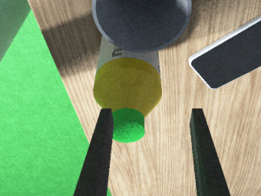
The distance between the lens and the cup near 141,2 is 273 millimetres.
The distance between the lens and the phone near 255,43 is 306 millimetres.
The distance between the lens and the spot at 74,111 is 1887 millimetres.
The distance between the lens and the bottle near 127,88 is 218 millimetres.
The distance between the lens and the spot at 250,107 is 402 millimetres.
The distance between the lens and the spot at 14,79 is 1673 millimetres.
